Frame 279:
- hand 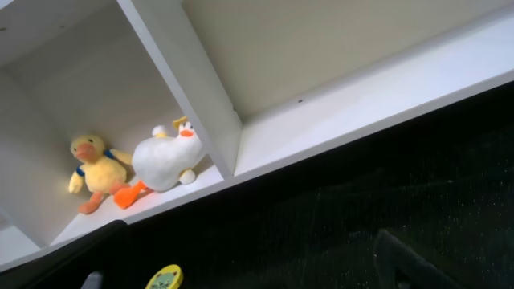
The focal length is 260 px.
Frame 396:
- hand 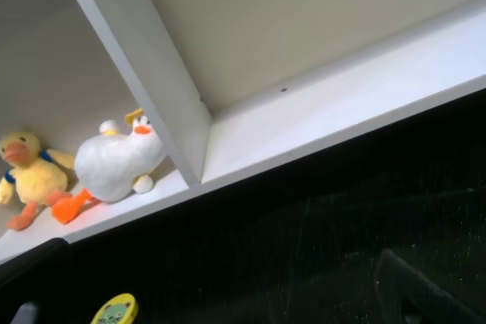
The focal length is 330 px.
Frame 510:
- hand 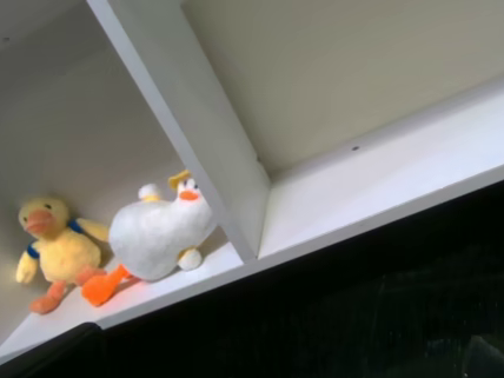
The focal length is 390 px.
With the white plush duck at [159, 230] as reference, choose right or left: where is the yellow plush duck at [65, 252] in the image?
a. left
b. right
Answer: a
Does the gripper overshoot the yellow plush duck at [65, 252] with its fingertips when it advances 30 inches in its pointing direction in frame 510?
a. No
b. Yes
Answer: b
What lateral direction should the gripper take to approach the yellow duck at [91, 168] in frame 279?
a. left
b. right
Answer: a
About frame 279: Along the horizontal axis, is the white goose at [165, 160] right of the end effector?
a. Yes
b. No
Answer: b
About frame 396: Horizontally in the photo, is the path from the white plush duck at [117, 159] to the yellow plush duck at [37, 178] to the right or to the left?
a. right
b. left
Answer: b
